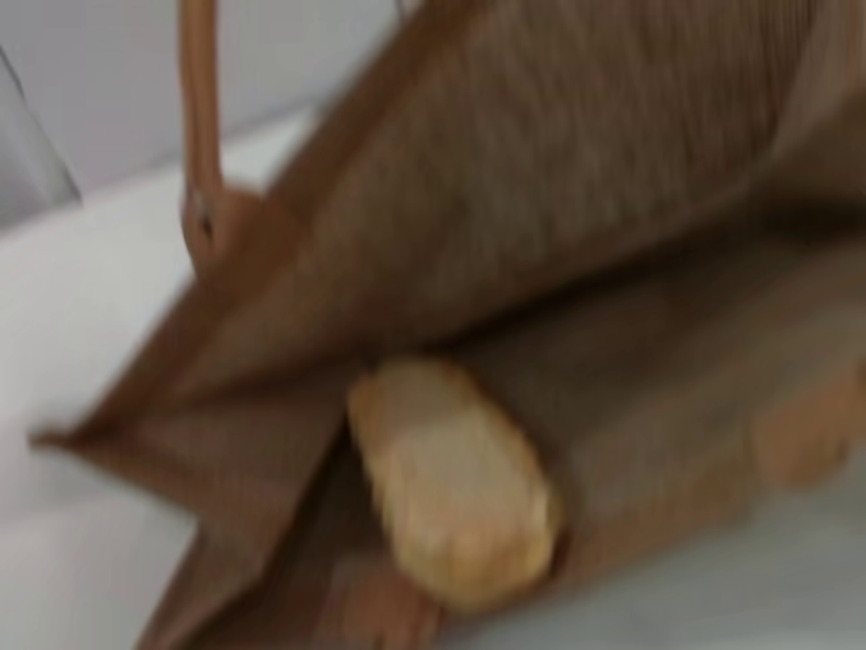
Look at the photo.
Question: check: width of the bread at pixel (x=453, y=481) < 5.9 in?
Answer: Yes.

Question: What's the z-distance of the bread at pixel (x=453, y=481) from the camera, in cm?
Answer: 31 cm.

